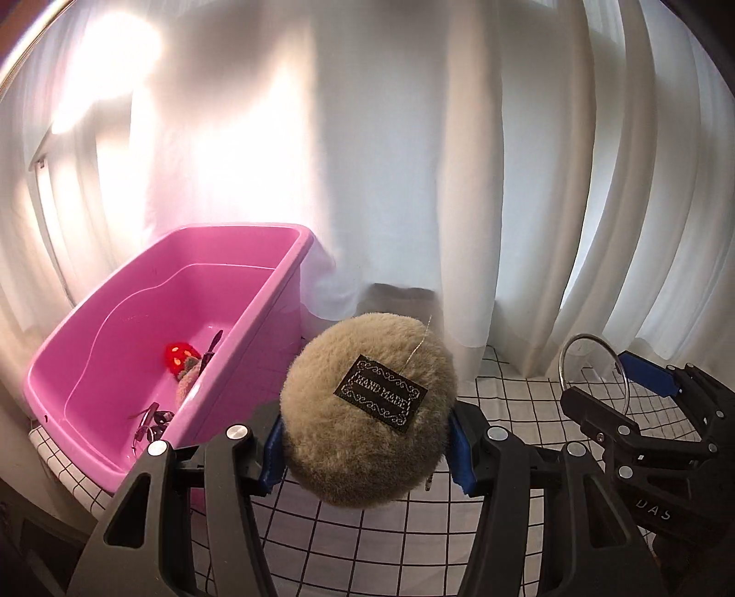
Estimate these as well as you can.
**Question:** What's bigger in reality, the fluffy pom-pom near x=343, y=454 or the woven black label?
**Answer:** fluffy pom-pom

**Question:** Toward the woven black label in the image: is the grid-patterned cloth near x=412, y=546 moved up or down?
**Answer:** up

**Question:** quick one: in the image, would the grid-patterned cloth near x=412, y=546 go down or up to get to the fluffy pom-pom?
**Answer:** up

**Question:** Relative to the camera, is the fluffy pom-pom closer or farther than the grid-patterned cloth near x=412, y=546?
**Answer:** closer

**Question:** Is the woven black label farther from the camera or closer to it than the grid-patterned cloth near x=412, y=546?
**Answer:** closer

